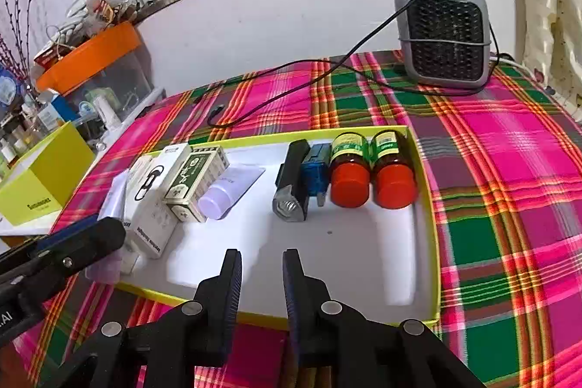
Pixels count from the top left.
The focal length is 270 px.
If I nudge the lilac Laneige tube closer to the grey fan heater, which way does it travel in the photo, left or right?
right
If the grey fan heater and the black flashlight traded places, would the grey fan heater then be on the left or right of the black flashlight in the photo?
left
